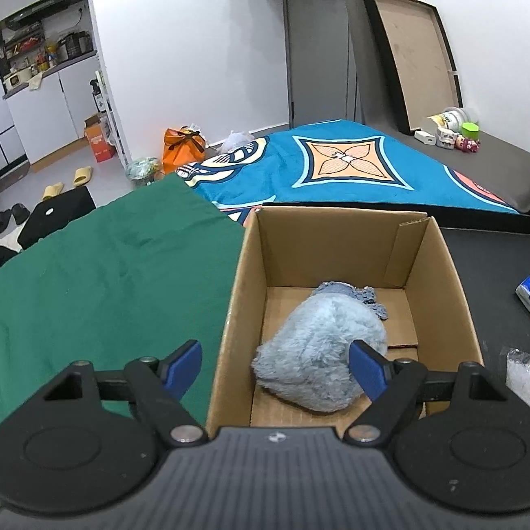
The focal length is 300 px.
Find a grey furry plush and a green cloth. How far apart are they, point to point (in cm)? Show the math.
Grey furry plush: pixel (301, 365), depth ≈ 17.7 cm
Green cloth: pixel (136, 278), depth ≈ 34.6 cm
Difference across the image ≈ 19.2 cm
Depth difference = 34.6 - 17.7 = 16.9 cm
Distance = √(difference across the image² + depth difference²) = √(19.2² + 16.9²) = 25.6 cm
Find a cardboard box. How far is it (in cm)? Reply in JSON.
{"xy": [104, 151], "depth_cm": 160.7}
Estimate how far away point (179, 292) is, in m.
0.326
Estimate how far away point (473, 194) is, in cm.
39.6
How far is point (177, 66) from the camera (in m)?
1.075
